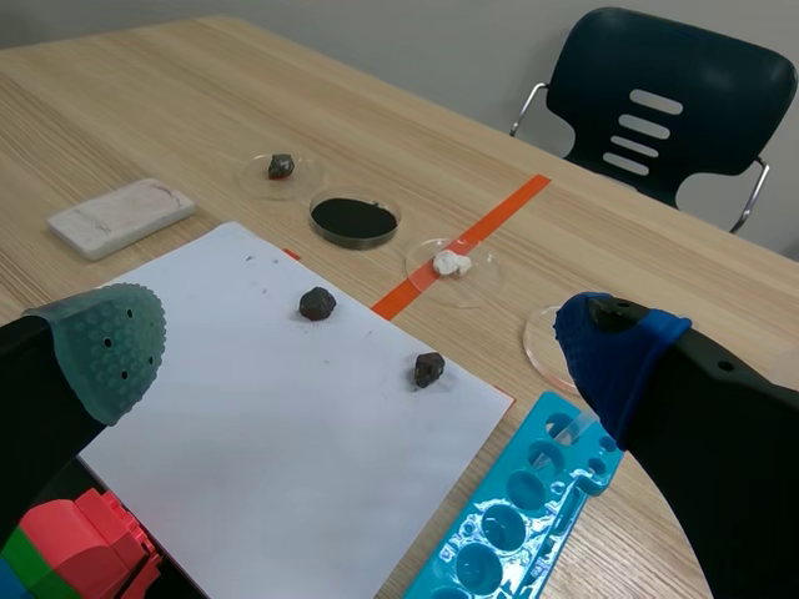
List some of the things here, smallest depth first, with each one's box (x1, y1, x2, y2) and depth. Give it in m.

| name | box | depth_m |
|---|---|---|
| red plastic block | [20, 500, 130, 599] | 0.214 |
| blue test tube rack | [404, 392, 623, 599] | 0.219 |
| red plastic block | [75, 489, 145, 570] | 0.232 |
| white paper sheet | [82, 223, 509, 599] | 0.309 |
| dark rock | [413, 352, 446, 388] | 0.343 |
| dark rock | [300, 287, 337, 322] | 0.377 |
| clear petri dish | [522, 306, 578, 394] | 0.396 |
| orange tape strip | [372, 175, 551, 319] | 0.409 |
| white mineral chunk | [433, 250, 472, 278] | 0.438 |
| clear petri dish | [406, 238, 503, 308] | 0.447 |
| black powder | [311, 197, 397, 240] | 0.478 |
| clear petri dish | [310, 187, 402, 250] | 0.479 |
| dark rock | [267, 153, 295, 180] | 0.510 |
| clear petri dish | [238, 149, 325, 201] | 0.523 |
| dark green chair | [511, 7, 797, 232] | 1.063 |

